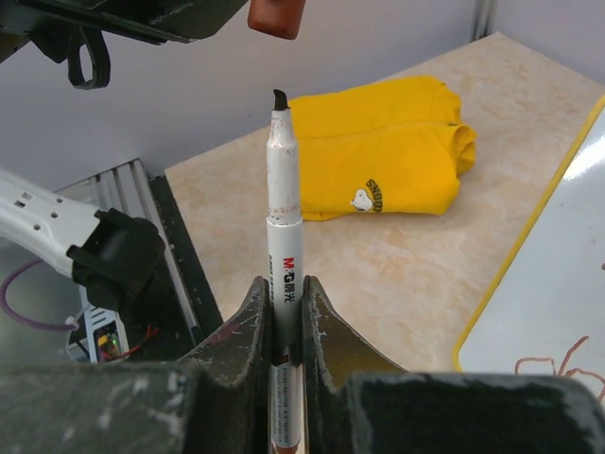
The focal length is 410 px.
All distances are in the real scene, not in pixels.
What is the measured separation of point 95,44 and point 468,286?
44.1 cm

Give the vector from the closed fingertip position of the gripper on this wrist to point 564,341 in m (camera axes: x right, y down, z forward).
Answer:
(0.215, 0.071, 0.176)

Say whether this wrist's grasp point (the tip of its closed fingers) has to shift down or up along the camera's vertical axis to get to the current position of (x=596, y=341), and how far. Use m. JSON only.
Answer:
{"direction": "down", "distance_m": 0.067}

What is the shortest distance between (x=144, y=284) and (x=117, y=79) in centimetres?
35.2

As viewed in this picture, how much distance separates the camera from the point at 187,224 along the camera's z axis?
59.7 cm

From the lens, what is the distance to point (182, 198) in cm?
63.3

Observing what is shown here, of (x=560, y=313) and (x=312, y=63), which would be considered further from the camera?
(x=312, y=63)

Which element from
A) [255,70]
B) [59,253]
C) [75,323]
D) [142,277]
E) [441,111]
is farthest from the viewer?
[255,70]

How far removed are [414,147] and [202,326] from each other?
1.147ft

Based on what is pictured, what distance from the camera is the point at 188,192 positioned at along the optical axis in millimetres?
640

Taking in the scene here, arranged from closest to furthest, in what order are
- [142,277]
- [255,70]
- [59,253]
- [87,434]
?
[87,434] → [59,253] → [142,277] → [255,70]

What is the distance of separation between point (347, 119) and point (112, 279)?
40.6 centimetres

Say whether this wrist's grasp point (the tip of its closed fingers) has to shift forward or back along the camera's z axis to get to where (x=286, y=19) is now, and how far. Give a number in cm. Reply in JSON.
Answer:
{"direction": "back", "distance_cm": 6.6}

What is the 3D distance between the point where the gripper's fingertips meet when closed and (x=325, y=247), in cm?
38.8

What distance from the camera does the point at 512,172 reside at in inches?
22.56

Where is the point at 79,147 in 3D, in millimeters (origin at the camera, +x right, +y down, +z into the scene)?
(-356, -128, 651)

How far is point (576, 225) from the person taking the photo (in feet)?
1.013

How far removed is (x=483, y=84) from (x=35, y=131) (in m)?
0.729

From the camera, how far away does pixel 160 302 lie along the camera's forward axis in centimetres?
47.8

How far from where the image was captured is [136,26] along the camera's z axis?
0.131 m

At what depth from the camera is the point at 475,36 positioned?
2.769 ft

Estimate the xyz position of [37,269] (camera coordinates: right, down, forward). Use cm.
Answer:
(-37.7, 6.0, 57.5)

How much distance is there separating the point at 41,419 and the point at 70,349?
540mm

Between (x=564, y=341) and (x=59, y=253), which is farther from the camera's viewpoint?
(x=59, y=253)

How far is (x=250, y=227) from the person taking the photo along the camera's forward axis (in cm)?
57.6

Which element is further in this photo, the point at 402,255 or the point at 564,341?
the point at 402,255

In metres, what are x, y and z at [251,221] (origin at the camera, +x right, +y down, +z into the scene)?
(-0.072, -0.007, 0.583)
